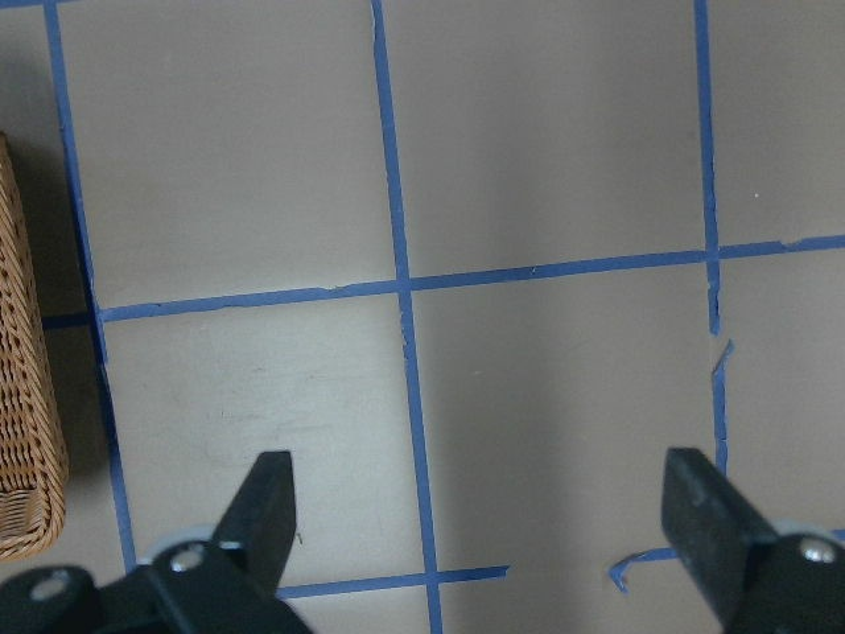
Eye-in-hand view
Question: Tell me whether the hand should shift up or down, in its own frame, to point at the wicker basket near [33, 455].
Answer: Shift down.

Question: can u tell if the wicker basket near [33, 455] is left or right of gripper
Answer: Left.

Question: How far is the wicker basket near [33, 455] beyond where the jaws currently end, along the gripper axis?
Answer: Looks like 244 mm.

